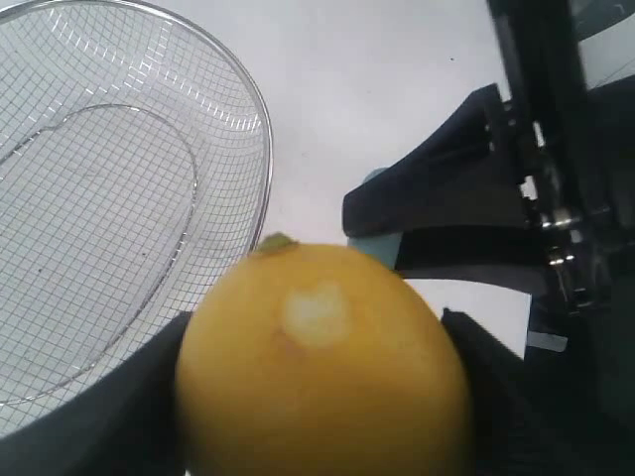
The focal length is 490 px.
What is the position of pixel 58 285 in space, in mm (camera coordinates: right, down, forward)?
(-161, 43, 308)

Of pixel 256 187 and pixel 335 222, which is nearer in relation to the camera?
pixel 256 187

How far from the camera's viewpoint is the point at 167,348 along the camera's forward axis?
96 mm

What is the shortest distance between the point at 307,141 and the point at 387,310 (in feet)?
1.078

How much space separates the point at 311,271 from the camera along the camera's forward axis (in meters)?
0.091

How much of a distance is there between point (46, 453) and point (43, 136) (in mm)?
319

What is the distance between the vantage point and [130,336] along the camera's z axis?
31.4cm

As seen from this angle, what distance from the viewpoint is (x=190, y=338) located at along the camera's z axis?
91 mm

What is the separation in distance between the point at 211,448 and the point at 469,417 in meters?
0.046

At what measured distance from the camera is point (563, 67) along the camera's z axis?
119 mm

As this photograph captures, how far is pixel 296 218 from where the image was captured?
14.84 inches

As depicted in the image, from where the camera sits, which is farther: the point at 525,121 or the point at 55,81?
the point at 55,81

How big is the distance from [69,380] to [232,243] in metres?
0.129

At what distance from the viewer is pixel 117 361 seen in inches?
12.04

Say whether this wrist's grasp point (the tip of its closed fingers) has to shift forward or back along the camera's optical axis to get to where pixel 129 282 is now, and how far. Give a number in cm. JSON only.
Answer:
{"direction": "forward", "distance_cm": 20.2}

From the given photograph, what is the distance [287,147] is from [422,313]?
31.8 centimetres

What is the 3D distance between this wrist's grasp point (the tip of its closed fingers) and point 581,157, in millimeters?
81

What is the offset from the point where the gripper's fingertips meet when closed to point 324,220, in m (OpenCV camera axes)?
(0.006, -0.028, 0.263)

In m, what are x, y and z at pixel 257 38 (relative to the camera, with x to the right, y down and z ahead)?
(-0.051, -0.155, 0.429)

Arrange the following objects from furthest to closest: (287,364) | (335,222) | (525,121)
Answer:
(335,222) > (525,121) > (287,364)

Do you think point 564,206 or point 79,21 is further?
point 79,21

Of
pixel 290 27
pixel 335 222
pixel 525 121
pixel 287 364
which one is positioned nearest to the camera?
pixel 287 364

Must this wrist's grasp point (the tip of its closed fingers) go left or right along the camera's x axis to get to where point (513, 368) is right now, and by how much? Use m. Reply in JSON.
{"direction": "right", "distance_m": 0.034}

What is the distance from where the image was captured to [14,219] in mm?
313

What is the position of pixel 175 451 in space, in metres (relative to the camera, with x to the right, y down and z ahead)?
(-0.027, 0.046, 0.096)

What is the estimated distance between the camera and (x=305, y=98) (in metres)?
0.420

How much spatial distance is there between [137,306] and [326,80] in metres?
0.247
